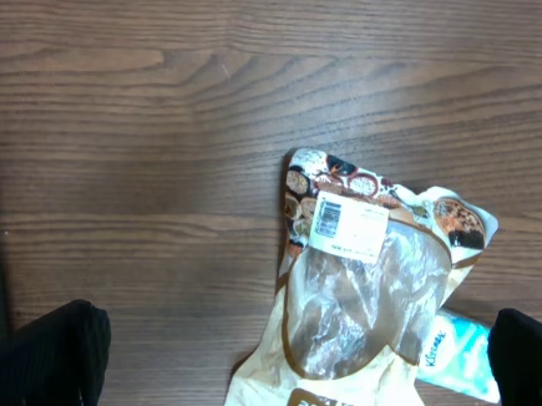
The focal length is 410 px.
### Suppose this picture is shown in a mirrored, selfie-style preview. Does the pale green packet at pixel <456, 366> appear on the right or left side of the white barcode label at pixel <350, 221>?
left

### Right or left: which direction should I push the pale green packet at pixel <456, 366> to widen its gap from the photo's centre line?
right

